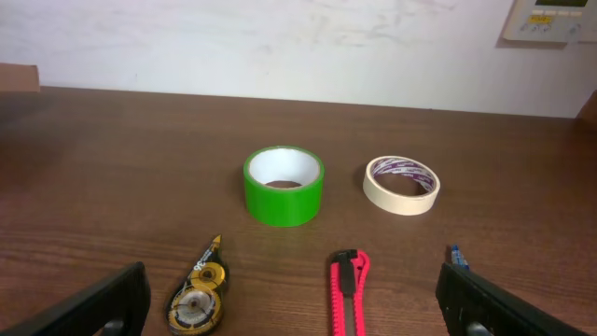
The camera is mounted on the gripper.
> Would the cream tape roll @ 403,204 remain out ahead of the end effector after it moves 0.098 meters forward?
Yes
> Is the red box cutter @ 349,267 less than 0.1 meters from where the fingers end?
No
> What is the remaining forward travel for the fingers to reach the green tape roll @ 283,206 (metres)?
0.197 meters
> quick check: the cream tape roll @ 403,204 left or right of the tool tip
Right
> My fingers vs the green tape roll @ 283,206: how far apart, left to right (metres)?
Left: 0.014 meters
